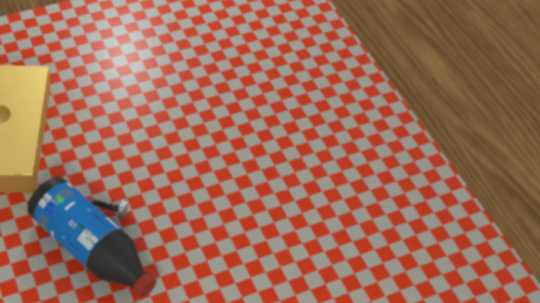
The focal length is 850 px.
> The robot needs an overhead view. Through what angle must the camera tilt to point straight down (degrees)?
38
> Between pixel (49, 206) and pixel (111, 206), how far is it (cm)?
10
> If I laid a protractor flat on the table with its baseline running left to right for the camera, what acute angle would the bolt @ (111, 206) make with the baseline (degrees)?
13
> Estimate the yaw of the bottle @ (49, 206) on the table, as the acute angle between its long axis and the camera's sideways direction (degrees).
40
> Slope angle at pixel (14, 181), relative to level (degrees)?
89
